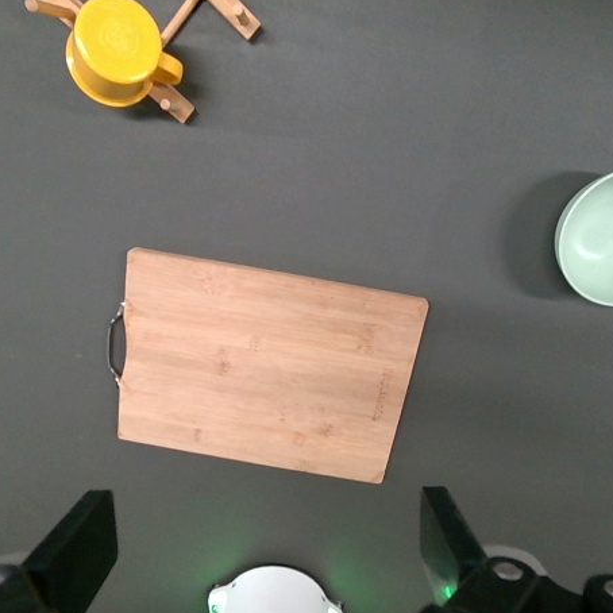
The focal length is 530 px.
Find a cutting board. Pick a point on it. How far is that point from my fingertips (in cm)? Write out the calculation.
Where the fingertips would meet: pixel (269, 522), depth ≈ 16.4 cm
Cutting board: pixel (261, 366), depth ≈ 60.0 cm
Forward = object depth − fingertip depth = 60.0 − 16.4 = 43.6 cm
Right of the fingertips ≈ -3.7 cm
Down from the fingertips ≈ -1.4 cm
Distance = √(forward² + right² + down²) = √(43.6² + (-3.7)² + (-1.4)²) = 43.8 cm
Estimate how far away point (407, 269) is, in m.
0.567
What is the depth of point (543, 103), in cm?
50.9
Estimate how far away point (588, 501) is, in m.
0.651
